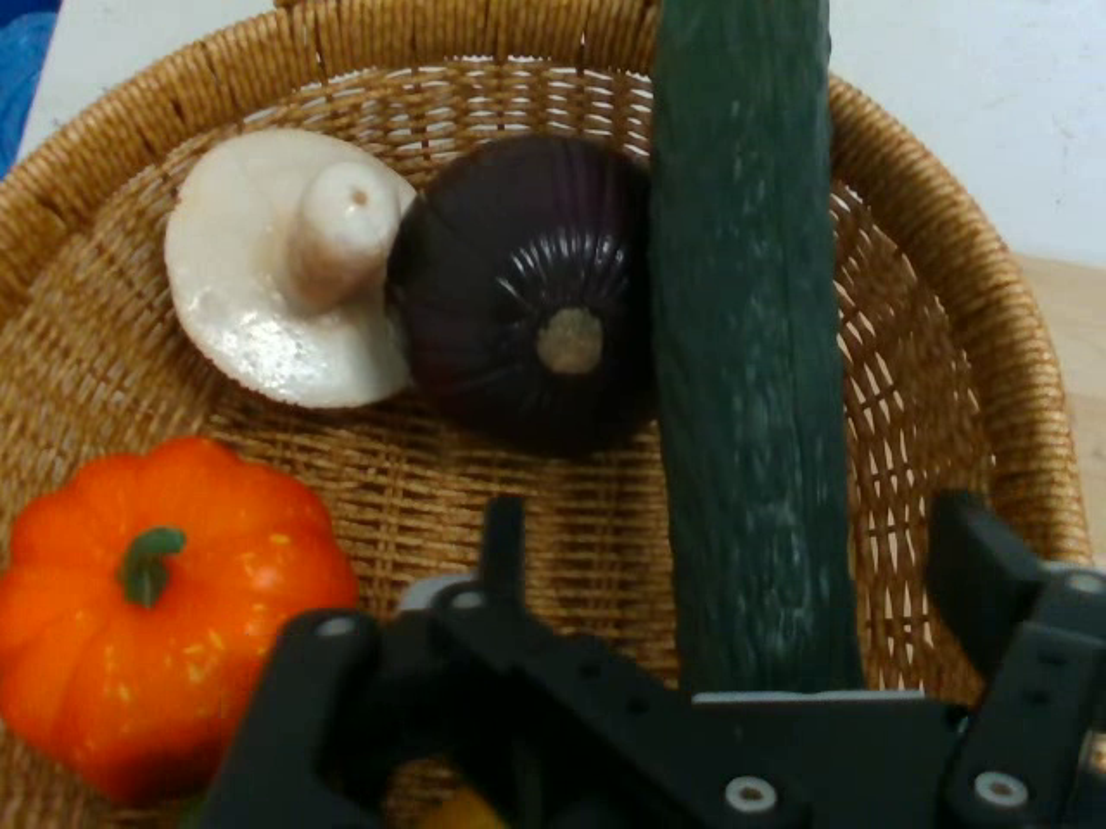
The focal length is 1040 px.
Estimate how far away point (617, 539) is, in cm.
29.0
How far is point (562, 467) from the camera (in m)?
0.30
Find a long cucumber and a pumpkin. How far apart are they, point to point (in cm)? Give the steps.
Long cucumber: at (749, 346), depth ≈ 20.8 cm
Pumpkin: at (147, 615), depth ≈ 22.9 cm
Difference in the image plane ≈ 13.9 cm
Depth difference = 22.9 − 20.8 = 2.1 cm
Distance = √(difference in the image plane² + depth difference²) = √(13.9² + 2.1²) = 14.1 cm
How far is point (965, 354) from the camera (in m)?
0.24
